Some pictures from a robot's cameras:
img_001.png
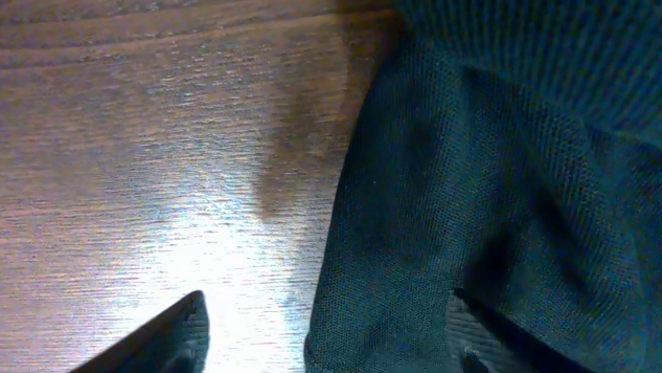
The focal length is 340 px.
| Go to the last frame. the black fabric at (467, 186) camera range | 3.5 inches |
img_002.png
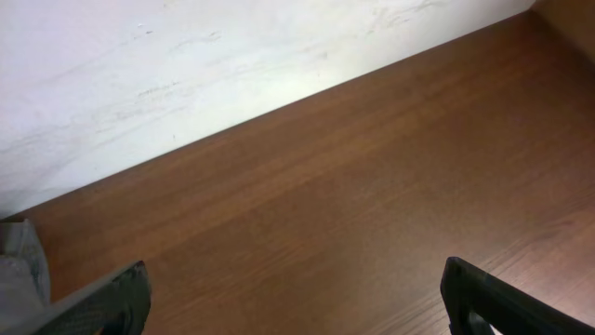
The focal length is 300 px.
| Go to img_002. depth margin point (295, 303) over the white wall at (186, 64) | 2.3 inches |
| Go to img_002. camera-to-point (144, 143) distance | 17.7 inches |
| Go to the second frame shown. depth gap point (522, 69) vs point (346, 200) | 6.6 inches |
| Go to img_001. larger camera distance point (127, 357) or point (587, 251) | point (587, 251) |
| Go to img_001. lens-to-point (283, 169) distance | 4.0 inches |
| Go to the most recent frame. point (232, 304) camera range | 16.3 inches |
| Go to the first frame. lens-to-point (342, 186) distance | 3.9 inches |
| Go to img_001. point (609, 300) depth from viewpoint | 3.7 inches |
